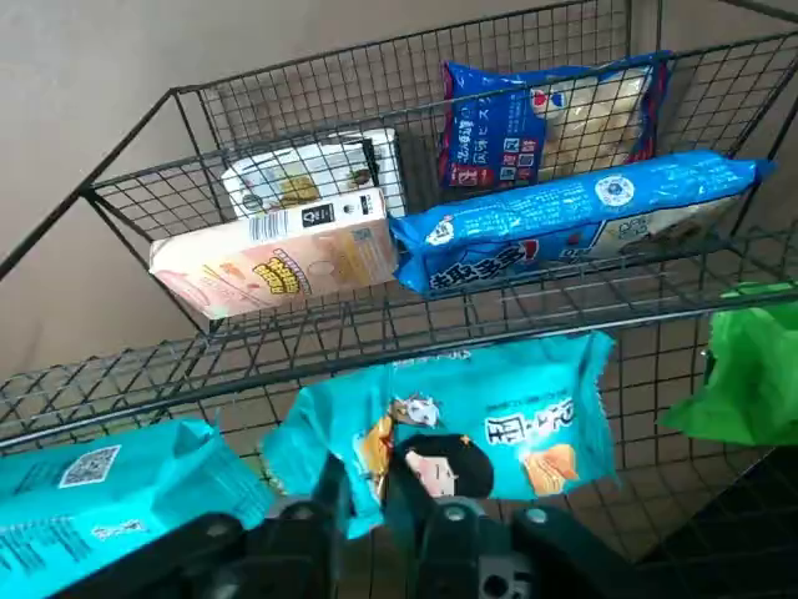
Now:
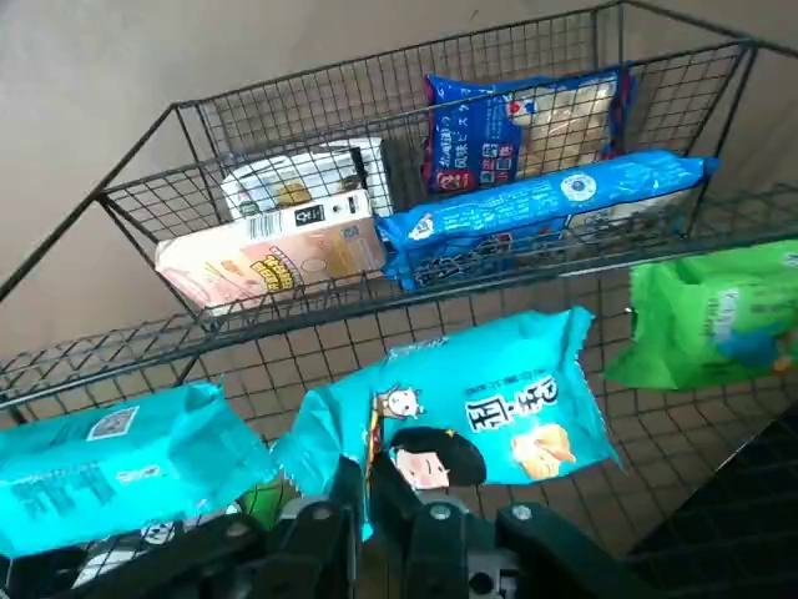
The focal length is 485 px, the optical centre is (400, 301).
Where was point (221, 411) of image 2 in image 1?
[217, 450]
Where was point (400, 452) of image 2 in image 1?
moved
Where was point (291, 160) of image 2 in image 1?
[298, 153]
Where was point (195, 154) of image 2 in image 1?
[195, 143]
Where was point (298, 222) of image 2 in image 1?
[306, 223]
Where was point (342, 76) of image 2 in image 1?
[354, 62]
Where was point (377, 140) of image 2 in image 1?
[390, 132]
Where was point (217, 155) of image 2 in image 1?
[219, 145]
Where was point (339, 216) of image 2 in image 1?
[351, 217]
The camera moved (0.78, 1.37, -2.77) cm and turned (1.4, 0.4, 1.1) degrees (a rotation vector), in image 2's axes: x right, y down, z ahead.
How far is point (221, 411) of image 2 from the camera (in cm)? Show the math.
In image 1: (217, 450)
Lens distortion: small
Corrected for the turn = (217, 450) rotated by (-1.4, -0.4, -1.1) degrees = (215, 467)
Disparity in y = 467 − 411 = 56 px
Pixels from centre = 467 − 301 = 166 px
Depth = (focal length × move down − pixels from centre × move ahead) ÷ disparity = (485 × 1.37 − 166 × (-2.77)) ÷ 56 = (664.45 − (-459.82)) ÷ 56 = 1124.27 ÷ 56 = 20.1 cm
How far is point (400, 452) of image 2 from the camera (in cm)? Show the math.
In image 1: it moved, so can't triangulate
Estimated depth ≈ 14.0 cm
